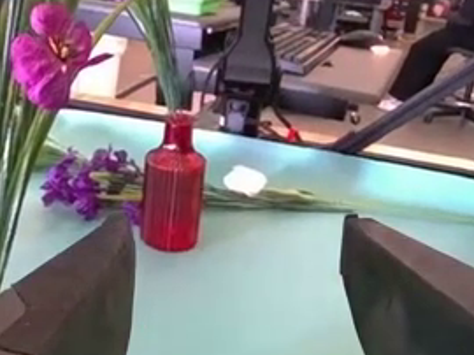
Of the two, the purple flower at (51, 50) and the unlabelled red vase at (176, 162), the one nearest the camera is the purple flower.
